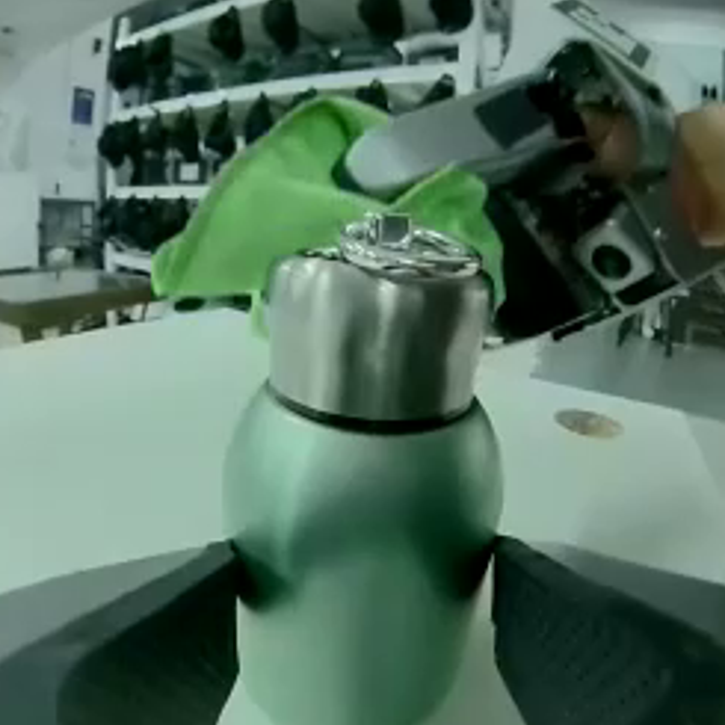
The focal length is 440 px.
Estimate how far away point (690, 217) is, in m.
0.18
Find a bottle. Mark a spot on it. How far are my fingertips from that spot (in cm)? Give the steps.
Where the fingertips would meet: at (387, 531), depth: about 11.0 cm
Bottle: at (362, 486), depth: about 8.0 cm
Ahead = object depth - fingertip depth = 8.0 - 11.0 = -3.0 cm
Right of the fingertips: about -0.7 cm
Down from the fingertips: about -2.3 cm
Straight-line distance = sqrt(ahead^2 + right^2 + down^2) = sqrt((-3.0)^2 + (-0.7)^2 + (-2.3)^2) = 3.8 cm
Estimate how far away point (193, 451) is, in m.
0.26
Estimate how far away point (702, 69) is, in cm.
577.6
